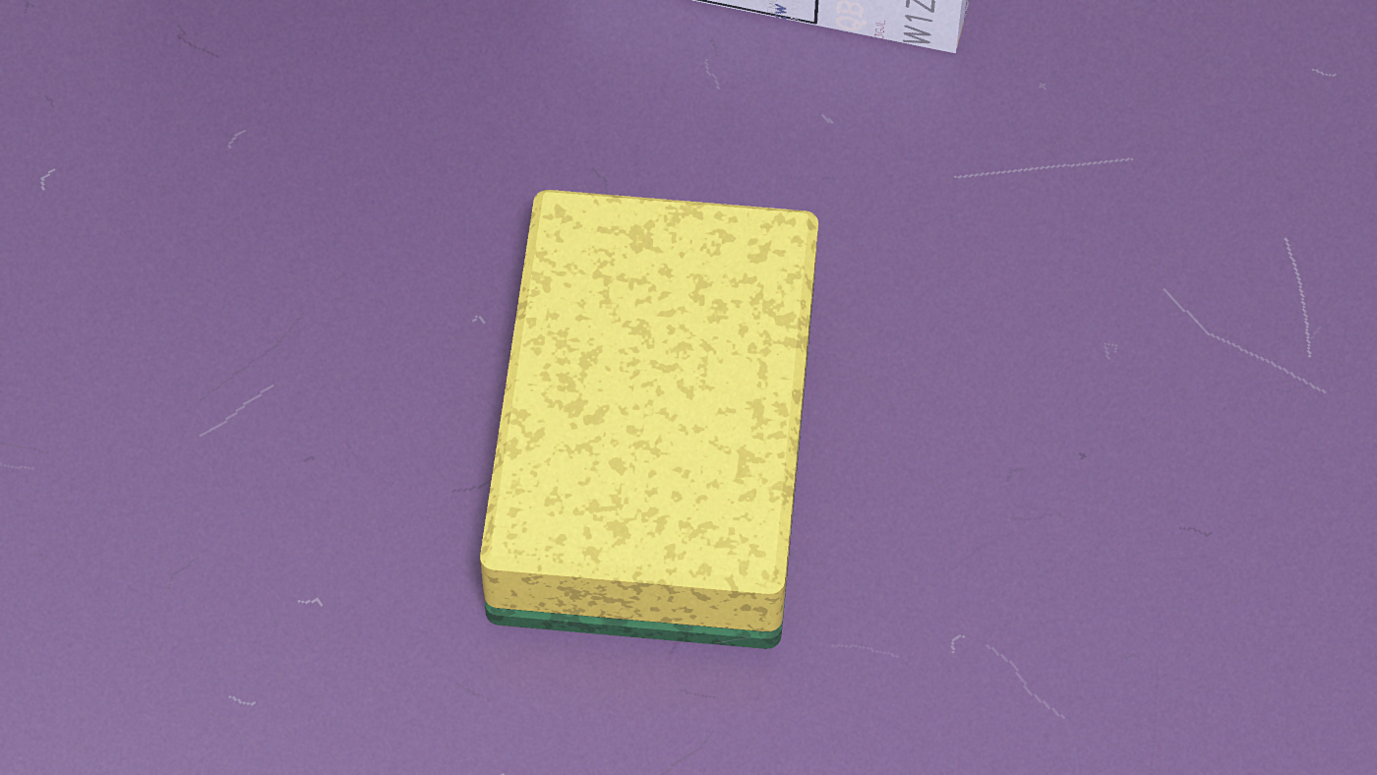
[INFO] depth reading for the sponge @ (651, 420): 63.9 centimeters
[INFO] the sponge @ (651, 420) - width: 5.7 centimeters
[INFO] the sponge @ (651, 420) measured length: 9.0 centimeters
